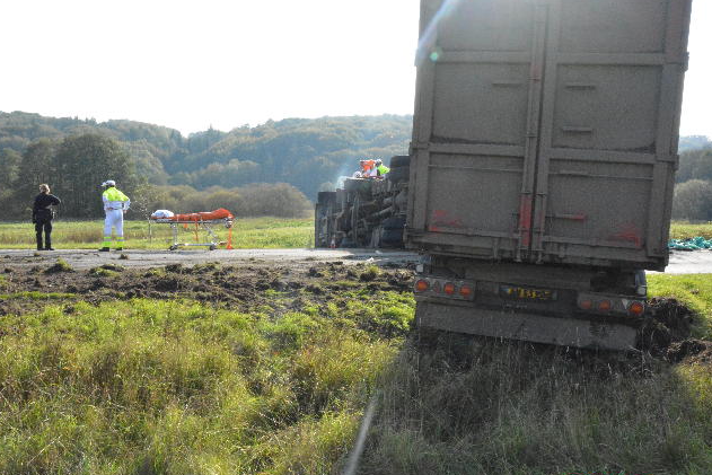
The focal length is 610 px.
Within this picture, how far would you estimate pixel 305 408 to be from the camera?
200 inches

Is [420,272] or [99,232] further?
[99,232]

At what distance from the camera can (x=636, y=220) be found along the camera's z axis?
17.2 ft

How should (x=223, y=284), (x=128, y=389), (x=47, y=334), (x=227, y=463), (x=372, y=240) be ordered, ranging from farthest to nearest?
1. (x=372, y=240)
2. (x=223, y=284)
3. (x=47, y=334)
4. (x=128, y=389)
5. (x=227, y=463)

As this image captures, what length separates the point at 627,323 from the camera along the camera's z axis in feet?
18.4

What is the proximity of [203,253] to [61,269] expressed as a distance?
496 cm

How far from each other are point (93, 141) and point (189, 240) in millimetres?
39568

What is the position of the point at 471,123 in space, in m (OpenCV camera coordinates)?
(1.04, -1.04, 5.56)

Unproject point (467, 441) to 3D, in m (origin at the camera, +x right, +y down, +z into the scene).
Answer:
(0.81, 1.48, 4.46)

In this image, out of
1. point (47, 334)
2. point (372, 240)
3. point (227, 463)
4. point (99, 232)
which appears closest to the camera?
point (227, 463)

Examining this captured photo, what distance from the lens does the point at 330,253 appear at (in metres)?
15.3

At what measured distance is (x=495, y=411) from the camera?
4983 mm

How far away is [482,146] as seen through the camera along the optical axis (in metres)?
5.51

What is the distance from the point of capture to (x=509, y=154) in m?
5.44

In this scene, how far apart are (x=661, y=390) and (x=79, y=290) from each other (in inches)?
282

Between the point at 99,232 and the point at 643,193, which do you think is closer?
the point at 643,193

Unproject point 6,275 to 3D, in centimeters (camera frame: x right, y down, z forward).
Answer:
(-534, 59, 929)

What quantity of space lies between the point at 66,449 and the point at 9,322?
284 cm

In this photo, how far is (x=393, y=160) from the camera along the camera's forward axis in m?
15.6

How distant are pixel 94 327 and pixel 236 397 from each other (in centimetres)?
226

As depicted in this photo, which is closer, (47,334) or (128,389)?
(128,389)

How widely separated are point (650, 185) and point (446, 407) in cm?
252

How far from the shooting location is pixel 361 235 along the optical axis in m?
17.9
